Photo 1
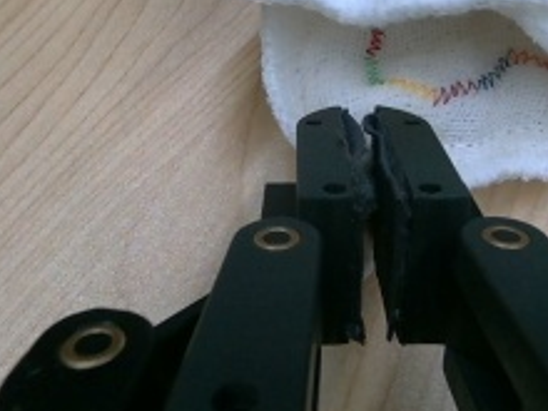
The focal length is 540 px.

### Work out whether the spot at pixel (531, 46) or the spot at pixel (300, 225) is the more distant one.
the spot at pixel (531, 46)

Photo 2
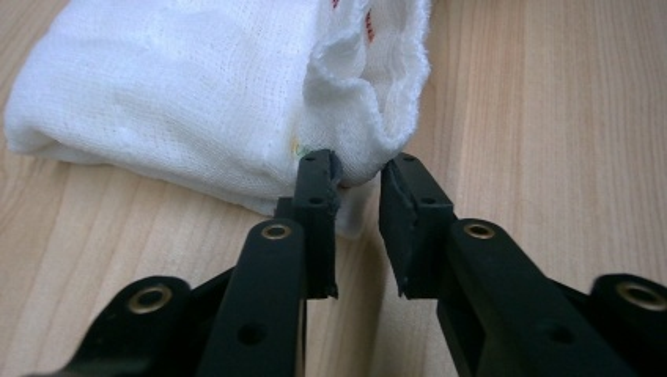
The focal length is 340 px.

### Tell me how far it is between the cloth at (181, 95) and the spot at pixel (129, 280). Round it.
6 cm

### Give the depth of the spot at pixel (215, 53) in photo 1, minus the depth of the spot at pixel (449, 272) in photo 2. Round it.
6 cm

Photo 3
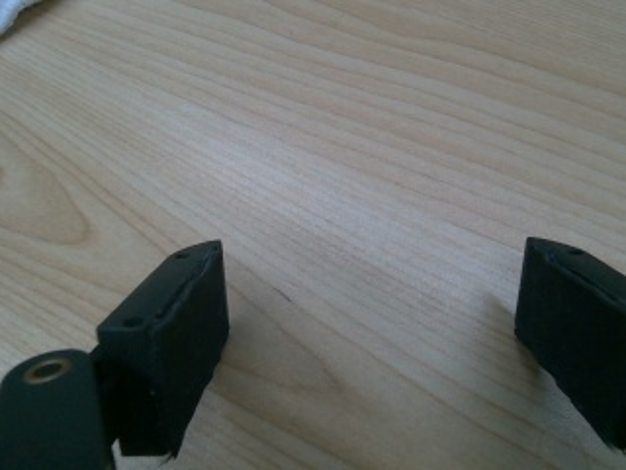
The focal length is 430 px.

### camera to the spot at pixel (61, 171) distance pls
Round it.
13 cm

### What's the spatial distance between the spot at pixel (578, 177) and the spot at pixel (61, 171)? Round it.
16 cm

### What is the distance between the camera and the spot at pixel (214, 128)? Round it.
14 cm

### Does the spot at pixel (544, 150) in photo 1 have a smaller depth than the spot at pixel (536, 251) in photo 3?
no

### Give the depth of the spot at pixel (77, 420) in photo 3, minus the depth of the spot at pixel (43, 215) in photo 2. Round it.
-7 cm

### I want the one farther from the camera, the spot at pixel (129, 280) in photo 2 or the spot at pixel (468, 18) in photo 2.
the spot at pixel (468, 18) in photo 2

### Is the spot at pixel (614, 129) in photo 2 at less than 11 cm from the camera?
no

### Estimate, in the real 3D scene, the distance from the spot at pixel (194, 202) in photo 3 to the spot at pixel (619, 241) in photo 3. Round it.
12 cm

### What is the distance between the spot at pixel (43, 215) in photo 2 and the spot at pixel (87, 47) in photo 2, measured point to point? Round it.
6 cm

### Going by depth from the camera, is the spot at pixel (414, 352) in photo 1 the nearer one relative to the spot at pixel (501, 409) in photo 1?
no

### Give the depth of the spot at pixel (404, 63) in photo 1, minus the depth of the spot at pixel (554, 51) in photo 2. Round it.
-5 cm

